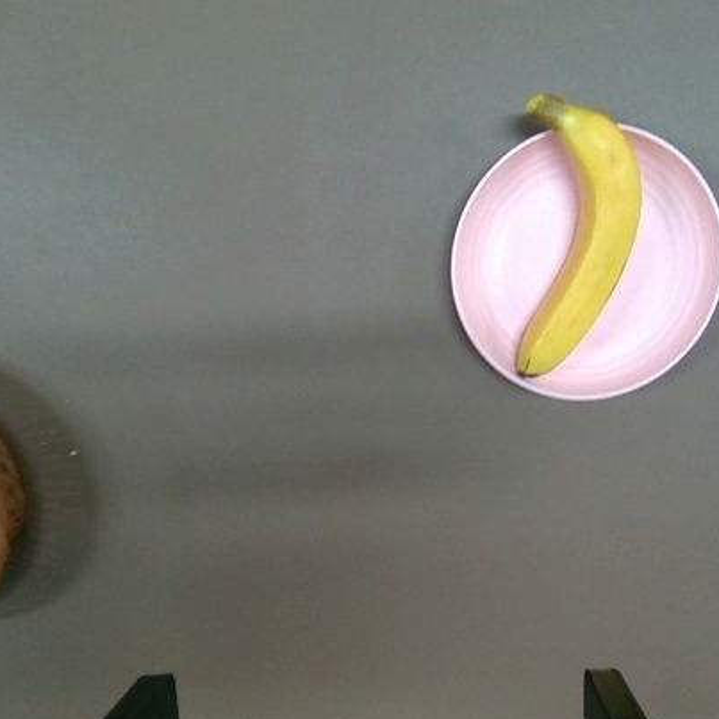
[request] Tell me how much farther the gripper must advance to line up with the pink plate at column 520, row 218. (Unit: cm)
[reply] 37.1 centimeters
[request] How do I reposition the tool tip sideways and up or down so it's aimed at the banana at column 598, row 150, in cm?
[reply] 12.8 centimeters to the right and 21.1 centimeters up
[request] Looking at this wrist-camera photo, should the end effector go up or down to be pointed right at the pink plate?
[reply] up
